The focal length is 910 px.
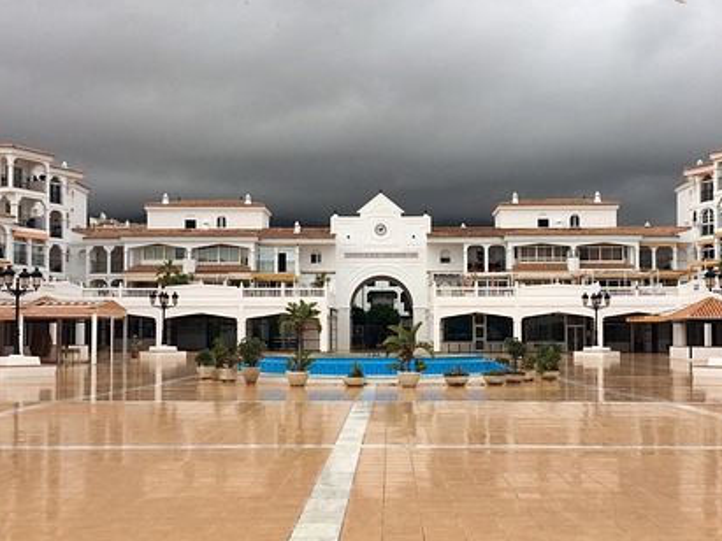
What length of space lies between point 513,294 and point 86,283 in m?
31.7

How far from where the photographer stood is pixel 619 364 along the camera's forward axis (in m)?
41.9

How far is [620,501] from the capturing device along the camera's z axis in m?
9.84

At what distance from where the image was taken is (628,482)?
11.0 m

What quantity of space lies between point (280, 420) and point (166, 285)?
120 feet

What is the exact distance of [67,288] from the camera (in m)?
51.9

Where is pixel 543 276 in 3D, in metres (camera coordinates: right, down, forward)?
(12.51, 0.42, 62.34)

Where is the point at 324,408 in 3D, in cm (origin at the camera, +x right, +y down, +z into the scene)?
(-83, 311, 2069)

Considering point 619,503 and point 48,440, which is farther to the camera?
point 48,440

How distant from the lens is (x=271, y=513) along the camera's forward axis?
9254 mm

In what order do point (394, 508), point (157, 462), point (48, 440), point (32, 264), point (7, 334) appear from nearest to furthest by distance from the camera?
point (394, 508)
point (157, 462)
point (48, 440)
point (7, 334)
point (32, 264)

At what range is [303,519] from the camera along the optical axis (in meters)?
9.01

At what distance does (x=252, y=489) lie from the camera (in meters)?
10.6

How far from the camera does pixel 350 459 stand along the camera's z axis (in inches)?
507

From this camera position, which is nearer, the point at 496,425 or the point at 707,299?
the point at 496,425

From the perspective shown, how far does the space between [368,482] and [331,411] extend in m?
8.77

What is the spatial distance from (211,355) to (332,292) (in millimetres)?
28683

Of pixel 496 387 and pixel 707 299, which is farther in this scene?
pixel 707 299

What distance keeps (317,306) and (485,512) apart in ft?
146

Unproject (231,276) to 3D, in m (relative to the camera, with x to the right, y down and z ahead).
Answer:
(-9.05, 0.42, 63.89)

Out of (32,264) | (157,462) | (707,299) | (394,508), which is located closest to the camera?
(394,508)

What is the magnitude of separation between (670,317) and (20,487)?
35046mm

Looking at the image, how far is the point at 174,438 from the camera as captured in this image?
15.2 m
